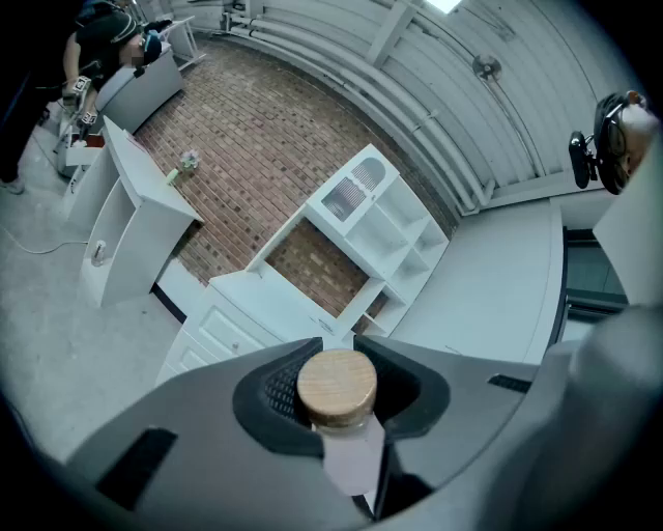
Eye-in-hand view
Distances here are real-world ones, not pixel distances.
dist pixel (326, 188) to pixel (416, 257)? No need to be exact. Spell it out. Eighty-three centimetres
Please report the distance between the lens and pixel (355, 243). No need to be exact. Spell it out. One hundred twenty centimetres
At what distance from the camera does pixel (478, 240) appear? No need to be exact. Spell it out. One hundred fourteen centimetres
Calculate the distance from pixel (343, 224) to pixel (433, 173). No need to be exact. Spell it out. One hundred thirty-seven centimetres
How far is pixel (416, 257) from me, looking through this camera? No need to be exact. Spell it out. One hundred twelve centimetres
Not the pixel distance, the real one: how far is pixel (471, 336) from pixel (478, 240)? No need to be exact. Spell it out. Ninety-four centimetres
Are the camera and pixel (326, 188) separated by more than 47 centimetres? Yes
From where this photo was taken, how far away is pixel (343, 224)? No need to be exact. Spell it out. Ninety centimetres
